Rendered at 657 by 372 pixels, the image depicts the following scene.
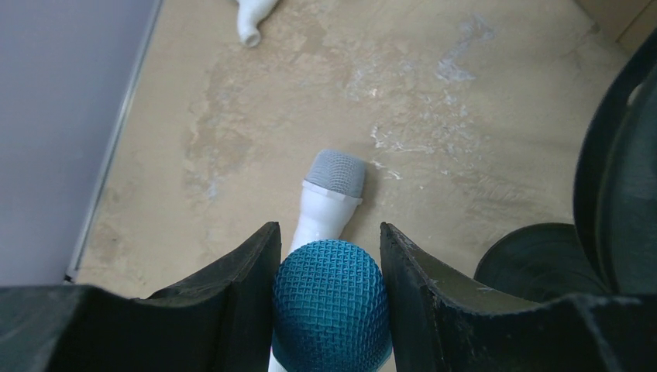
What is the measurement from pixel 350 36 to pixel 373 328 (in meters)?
0.271

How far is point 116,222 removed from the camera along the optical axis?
15.25 inches

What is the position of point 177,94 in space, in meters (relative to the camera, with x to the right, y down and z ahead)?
(-0.176, -0.107, 0.373)

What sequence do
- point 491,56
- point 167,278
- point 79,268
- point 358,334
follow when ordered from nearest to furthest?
1. point 358,334
2. point 491,56
3. point 167,278
4. point 79,268

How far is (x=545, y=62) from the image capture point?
0.814 ft

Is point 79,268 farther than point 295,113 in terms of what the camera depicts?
Yes

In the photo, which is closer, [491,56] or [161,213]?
[491,56]

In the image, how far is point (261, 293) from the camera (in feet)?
0.331

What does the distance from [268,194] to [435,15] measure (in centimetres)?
21.4

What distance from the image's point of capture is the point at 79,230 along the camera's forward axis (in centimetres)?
45.4

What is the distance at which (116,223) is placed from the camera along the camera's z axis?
1.270ft

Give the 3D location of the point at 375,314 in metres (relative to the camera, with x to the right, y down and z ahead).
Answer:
(0.013, 0.040, 0.110)

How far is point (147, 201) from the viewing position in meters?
0.373

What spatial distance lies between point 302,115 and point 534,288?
9.10 inches

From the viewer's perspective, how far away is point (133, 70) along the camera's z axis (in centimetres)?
43.8

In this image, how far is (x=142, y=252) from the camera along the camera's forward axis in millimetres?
369

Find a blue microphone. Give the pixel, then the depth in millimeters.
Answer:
[329,302], 106 millimeters

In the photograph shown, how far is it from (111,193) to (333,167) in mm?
300
